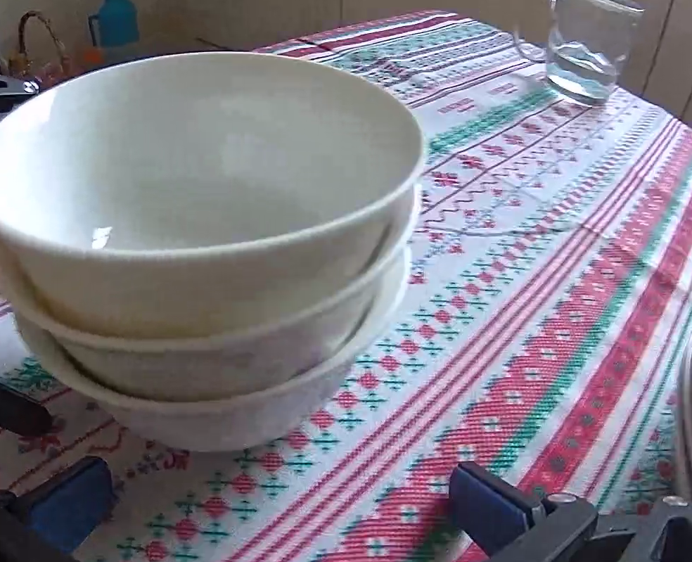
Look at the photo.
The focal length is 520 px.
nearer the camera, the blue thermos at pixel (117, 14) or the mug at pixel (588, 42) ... The mug.
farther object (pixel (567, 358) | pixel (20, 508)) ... Pixel (567, 358).
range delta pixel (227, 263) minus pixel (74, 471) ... -2.4 cm.
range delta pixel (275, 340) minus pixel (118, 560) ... -2.2 cm.
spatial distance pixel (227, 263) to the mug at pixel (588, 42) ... 40.5 cm.
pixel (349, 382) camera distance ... 17.7 cm.
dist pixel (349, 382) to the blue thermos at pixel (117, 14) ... 163.6 cm.
